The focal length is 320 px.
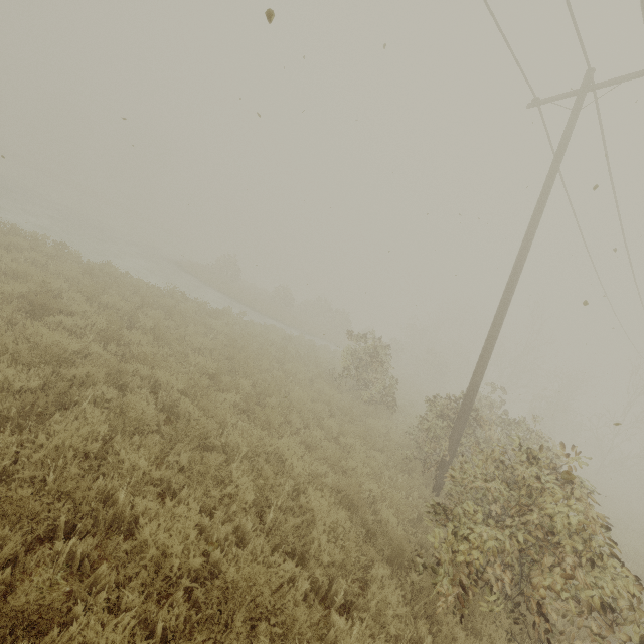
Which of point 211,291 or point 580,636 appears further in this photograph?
point 211,291

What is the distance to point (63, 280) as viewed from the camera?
8977mm

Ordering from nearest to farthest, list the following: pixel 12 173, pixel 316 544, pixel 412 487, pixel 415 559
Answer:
pixel 316 544 < pixel 415 559 < pixel 412 487 < pixel 12 173

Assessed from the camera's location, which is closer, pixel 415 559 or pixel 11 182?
pixel 415 559

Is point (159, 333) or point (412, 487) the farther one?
point (159, 333)

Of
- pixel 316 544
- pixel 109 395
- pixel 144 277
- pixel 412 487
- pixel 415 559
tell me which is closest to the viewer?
pixel 316 544

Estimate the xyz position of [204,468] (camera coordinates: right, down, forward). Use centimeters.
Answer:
(-164, 205, 451)

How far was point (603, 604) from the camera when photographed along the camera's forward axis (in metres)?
3.94

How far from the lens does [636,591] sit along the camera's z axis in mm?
3936

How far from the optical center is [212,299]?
20812 millimetres

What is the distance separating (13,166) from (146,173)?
107ft

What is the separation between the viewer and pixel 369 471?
7.08 metres

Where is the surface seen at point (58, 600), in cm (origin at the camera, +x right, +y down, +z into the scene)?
(-231, 244, 282)

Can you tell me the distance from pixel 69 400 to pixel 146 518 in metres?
2.59

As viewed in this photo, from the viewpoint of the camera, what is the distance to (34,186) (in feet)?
101

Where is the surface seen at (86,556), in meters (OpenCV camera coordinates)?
(-2.33, 2.32, 3.18)

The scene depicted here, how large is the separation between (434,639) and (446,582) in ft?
2.16

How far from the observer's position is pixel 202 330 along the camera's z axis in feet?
37.0
